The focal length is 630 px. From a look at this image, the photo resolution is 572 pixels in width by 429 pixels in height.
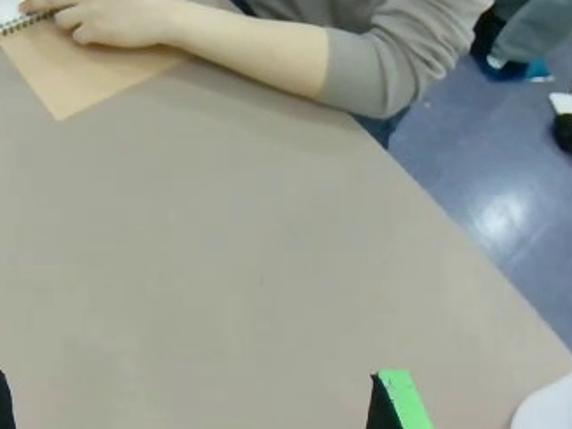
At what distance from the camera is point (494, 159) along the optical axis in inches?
77.59

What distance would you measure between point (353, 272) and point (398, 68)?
21.7 centimetres

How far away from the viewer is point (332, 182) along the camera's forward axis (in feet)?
2.045

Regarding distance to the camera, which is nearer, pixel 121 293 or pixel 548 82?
pixel 121 293

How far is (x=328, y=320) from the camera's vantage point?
1.802 feet

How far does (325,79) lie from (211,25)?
0.128m

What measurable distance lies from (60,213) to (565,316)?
1625 mm

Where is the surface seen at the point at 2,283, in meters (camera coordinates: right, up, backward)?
(-0.234, -0.058, -0.489)

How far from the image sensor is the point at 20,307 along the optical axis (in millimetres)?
484

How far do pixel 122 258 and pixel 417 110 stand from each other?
1.600 meters

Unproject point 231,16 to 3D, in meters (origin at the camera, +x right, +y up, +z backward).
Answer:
(-0.054, 0.204, -0.633)

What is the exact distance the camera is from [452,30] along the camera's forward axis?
0.629m

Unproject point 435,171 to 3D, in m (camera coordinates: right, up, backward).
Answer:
(0.449, 0.126, -1.872)

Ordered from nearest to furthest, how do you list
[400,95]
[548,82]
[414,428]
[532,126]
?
1. [414,428]
2. [400,95]
3. [532,126]
4. [548,82]

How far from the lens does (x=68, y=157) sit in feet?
1.849

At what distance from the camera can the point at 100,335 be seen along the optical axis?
1.610ft

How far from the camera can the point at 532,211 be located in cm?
190.8

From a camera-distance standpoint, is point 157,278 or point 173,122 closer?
point 157,278

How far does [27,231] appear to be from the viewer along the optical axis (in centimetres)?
51.8

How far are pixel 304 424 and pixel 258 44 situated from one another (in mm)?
368

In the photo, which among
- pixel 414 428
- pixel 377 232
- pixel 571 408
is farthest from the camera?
pixel 377 232

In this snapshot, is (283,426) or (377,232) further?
(377,232)

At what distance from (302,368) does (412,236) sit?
7.09 inches
